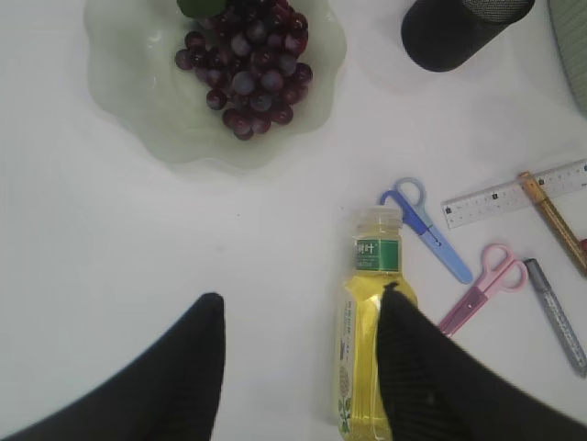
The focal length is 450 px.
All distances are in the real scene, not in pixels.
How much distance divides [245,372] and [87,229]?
19.5 centimetres

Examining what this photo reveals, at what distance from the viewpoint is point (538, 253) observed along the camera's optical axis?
472 mm

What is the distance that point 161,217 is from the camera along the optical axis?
0.424m

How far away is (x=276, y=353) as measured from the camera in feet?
1.389

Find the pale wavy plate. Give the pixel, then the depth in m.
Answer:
[138,101], 0.399 m

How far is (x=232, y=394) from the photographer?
0.414 metres

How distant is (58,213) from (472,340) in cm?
41.3

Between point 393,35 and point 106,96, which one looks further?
point 393,35

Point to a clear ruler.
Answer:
[513,191]

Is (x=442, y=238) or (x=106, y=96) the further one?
(x=442, y=238)

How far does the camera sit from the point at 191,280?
42.1cm

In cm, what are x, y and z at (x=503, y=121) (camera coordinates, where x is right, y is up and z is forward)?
(22.3, 8.9, 48.2)

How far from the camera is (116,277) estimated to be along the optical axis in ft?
1.353

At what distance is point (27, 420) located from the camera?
390 mm

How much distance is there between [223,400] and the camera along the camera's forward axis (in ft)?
1.352

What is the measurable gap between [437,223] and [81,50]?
15.14 inches

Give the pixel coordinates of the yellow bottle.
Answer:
(371, 349)

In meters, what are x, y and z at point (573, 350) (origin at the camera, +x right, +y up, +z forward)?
(0.284, -0.147, 0.462)

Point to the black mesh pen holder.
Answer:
[454,32]

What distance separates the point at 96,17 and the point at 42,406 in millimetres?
333

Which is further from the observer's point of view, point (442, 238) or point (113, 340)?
point (442, 238)
